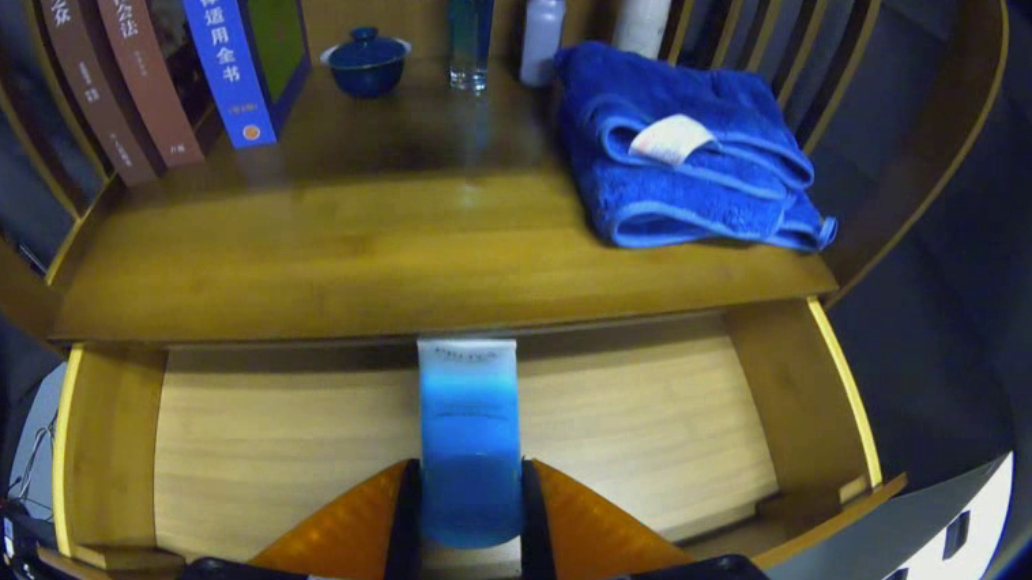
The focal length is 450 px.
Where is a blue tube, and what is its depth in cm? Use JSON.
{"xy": [469, 395], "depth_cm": 15.9}
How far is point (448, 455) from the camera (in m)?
0.142
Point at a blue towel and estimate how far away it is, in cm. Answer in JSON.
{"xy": [625, 89], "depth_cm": 22.6}
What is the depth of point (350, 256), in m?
0.236
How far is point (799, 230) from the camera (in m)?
0.236
